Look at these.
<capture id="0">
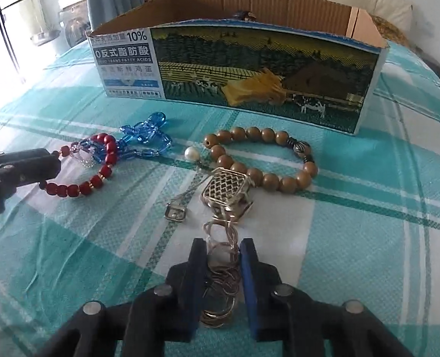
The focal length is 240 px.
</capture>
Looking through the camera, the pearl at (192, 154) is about 6.5 inches away.
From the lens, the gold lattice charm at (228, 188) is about 5.5 inches away.
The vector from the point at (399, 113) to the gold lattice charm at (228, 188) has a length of 9.2 inches.
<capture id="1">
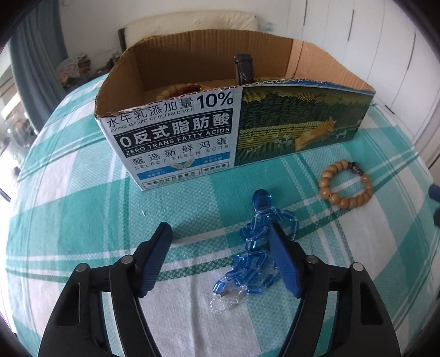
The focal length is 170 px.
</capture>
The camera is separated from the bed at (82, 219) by 4.9 inches.
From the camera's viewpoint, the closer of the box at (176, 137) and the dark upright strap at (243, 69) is the box.
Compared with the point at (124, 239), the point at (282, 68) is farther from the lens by 5.7 inches.
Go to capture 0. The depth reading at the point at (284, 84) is 6.8 inches.
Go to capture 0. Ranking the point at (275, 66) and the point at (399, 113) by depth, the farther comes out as the point at (399, 113).
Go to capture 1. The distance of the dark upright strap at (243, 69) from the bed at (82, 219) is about 9.2 inches.
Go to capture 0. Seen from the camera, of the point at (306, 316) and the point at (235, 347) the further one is the point at (235, 347).
